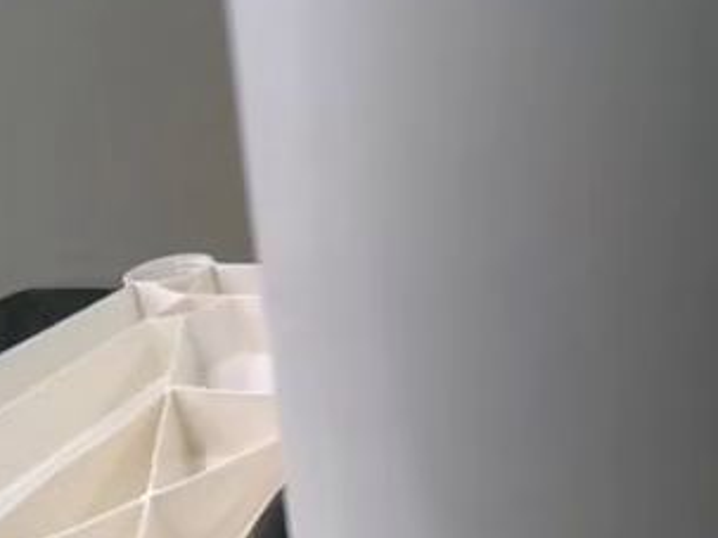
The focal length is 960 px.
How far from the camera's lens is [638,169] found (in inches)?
1.77

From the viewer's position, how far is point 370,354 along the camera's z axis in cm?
5.5

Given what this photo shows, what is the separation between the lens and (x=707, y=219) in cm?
4.4

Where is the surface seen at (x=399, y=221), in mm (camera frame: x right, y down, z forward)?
(2, -3, 52)

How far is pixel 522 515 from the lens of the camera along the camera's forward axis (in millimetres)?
52

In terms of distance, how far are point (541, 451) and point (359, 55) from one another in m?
0.02

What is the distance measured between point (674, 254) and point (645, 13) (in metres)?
0.01

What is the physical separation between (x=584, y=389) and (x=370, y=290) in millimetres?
13

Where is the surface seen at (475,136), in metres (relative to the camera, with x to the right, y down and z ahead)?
(0.006, -0.007, 0.049)

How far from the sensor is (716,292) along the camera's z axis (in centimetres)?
4.5

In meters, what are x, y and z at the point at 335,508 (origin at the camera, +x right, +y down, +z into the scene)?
(-0.001, 0.015, 0.060)

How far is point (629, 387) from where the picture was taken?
47 mm

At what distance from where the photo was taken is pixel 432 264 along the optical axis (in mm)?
52

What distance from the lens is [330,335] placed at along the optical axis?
5.8cm

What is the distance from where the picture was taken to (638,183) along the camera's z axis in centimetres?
4.5
